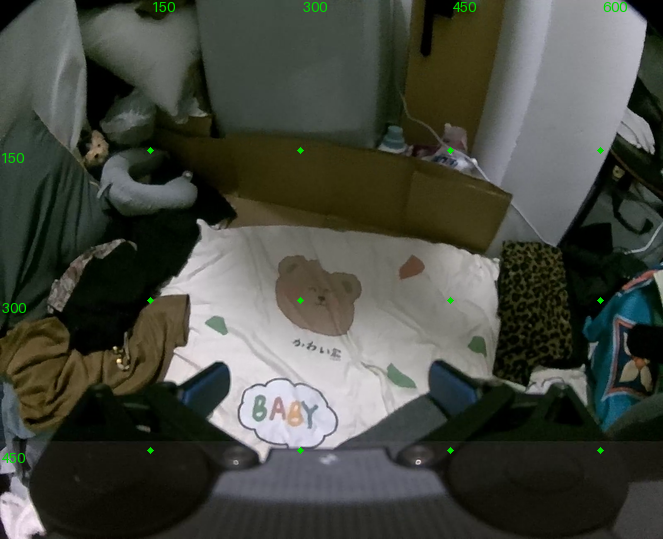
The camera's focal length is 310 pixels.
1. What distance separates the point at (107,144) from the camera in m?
0.623m.
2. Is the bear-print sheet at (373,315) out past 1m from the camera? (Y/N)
N.
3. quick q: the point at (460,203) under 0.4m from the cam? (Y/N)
N.
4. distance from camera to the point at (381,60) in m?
0.556m.
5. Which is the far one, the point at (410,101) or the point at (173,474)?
The point at (410,101).
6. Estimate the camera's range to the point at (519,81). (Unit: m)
0.448m.
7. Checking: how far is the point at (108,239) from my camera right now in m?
0.617m.
